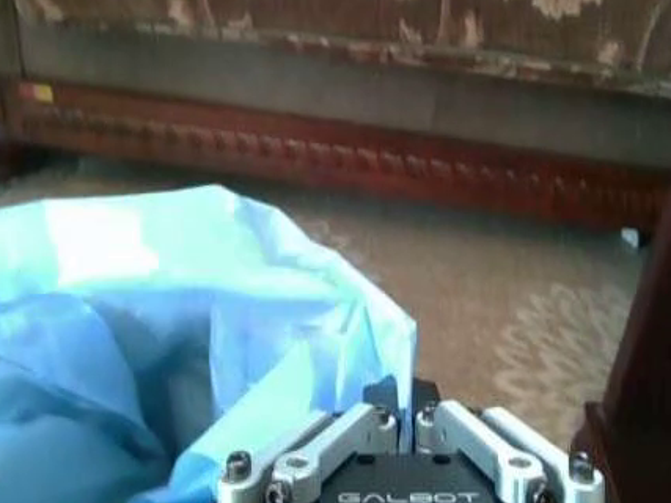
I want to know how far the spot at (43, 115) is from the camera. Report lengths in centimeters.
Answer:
Around 86.0 centimeters
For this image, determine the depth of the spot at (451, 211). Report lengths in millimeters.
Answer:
Around 988 millimeters
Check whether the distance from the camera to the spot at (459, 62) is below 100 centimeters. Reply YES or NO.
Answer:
YES
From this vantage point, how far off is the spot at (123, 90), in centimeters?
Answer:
Around 84.4 centimeters
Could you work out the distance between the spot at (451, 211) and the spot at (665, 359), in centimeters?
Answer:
Around 52.5 centimeters
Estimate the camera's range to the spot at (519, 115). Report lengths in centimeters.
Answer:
Around 78.4 centimeters
